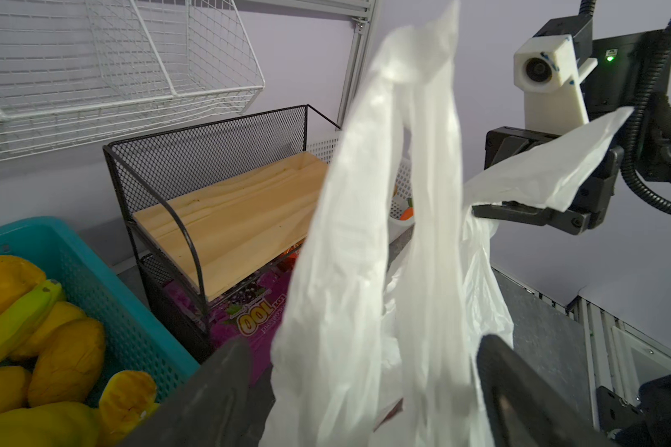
<question>Swiping the black ribbed conduit at (x=652, y=75) away from the gripper: right or left, from the camera's view?</question>
<answer>right</answer>
<question>To remove the part of the rack at (x=103, y=46) from the shot by discarding one half, right or left, which half goes?</question>
<answer>left</answer>
